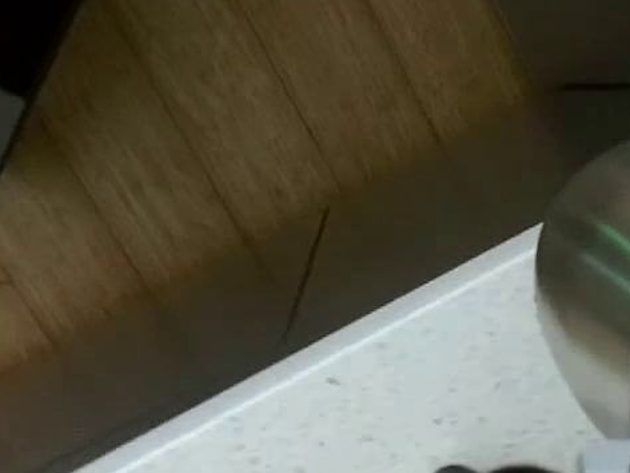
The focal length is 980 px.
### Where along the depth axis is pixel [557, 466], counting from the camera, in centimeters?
Approximately 35.2 cm.

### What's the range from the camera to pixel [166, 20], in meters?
Approximately 1.231 m.

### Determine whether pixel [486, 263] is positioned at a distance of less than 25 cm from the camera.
No.

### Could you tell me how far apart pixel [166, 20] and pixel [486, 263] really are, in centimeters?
Approximately 94.4 cm.

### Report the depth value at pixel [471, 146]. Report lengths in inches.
Approximately 41.2 in.

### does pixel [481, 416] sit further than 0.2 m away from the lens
Yes.

